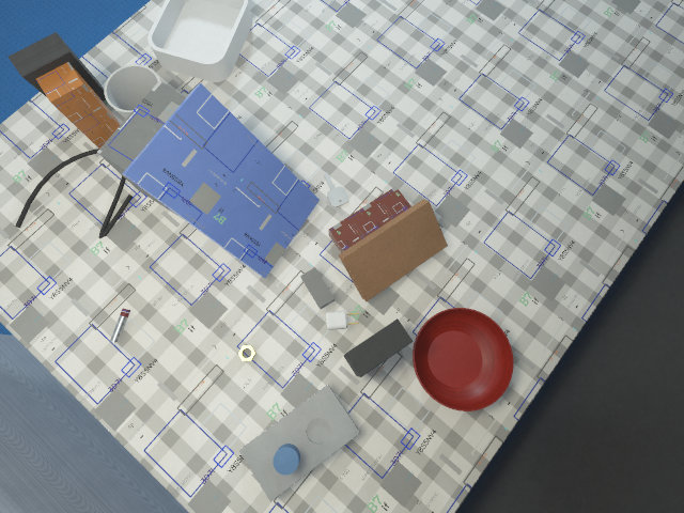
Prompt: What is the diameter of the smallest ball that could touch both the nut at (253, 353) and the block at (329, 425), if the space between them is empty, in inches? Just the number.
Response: 3.2

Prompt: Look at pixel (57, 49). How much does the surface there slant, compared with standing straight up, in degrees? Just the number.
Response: 76

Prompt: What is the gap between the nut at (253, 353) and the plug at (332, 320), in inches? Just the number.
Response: 3.9

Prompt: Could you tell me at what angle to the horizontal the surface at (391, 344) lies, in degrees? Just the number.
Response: 0

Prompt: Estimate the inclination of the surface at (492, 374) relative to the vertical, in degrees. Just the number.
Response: 48

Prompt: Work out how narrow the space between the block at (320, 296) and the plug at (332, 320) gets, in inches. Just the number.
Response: 0.4

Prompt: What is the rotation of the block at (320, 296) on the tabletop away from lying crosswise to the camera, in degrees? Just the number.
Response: 58

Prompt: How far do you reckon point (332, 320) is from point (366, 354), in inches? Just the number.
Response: 3.7

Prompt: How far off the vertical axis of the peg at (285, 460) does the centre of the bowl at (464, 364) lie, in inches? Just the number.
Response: 9.6

